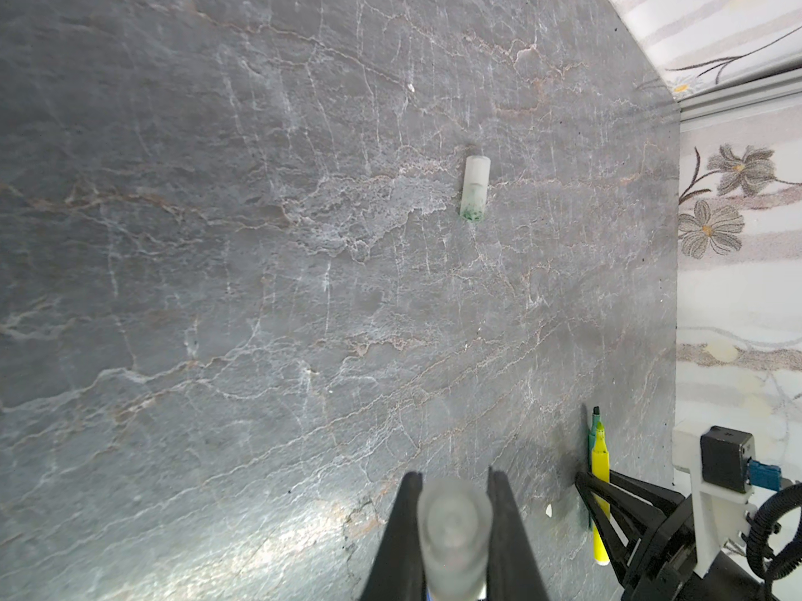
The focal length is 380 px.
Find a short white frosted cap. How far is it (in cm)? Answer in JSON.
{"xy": [474, 189], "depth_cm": 23.1}
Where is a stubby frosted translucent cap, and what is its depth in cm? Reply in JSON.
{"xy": [454, 524], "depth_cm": 7.4}
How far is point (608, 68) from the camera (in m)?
0.407
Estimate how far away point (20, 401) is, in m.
0.104
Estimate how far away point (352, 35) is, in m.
0.179
